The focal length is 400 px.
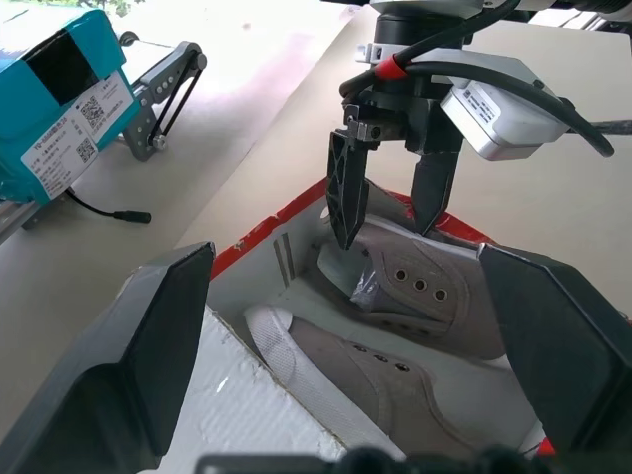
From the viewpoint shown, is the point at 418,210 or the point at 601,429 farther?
the point at 418,210

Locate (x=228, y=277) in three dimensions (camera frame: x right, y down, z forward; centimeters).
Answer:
(-5.4, 2.5, 24.7)

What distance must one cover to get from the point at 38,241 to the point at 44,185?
0.319 ft

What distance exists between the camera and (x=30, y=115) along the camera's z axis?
264 mm

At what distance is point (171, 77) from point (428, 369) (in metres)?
0.361

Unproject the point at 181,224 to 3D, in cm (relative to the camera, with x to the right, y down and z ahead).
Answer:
(-12.1, -1.1, 35.8)

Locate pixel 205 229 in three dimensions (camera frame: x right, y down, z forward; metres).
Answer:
(-0.097, -0.007, 0.351)

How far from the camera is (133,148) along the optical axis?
400mm

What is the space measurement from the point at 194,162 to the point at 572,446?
397 mm

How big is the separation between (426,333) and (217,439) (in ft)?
0.480

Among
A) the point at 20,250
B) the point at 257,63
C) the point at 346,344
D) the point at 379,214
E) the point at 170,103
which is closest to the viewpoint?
the point at 346,344

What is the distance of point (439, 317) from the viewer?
250 mm

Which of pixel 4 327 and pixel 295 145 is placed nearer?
pixel 4 327

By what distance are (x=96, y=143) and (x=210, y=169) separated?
108 mm

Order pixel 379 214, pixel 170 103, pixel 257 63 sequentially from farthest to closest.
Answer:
pixel 257 63, pixel 170 103, pixel 379 214

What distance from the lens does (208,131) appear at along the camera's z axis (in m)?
0.438

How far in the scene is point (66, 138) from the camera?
0.293m

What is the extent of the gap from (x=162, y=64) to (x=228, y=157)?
111 mm

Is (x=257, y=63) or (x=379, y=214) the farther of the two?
(x=257, y=63)

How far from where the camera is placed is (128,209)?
1.228 feet

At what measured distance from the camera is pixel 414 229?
0.898ft

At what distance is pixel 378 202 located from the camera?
0.275 metres

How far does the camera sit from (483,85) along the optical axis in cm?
16.7
